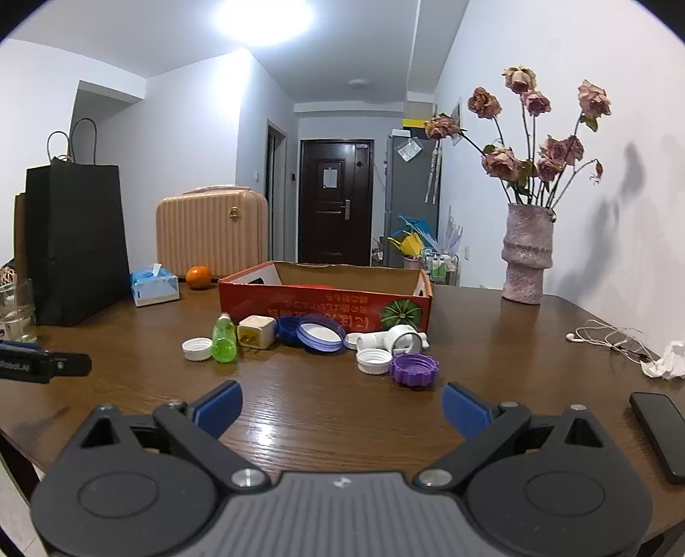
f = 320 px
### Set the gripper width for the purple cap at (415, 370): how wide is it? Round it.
~5 centimeters.

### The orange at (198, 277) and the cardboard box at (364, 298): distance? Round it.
~46 centimeters.

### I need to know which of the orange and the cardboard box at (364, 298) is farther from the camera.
The orange.

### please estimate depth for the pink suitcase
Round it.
~75 centimeters.

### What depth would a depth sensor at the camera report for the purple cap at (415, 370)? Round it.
~33 centimeters.

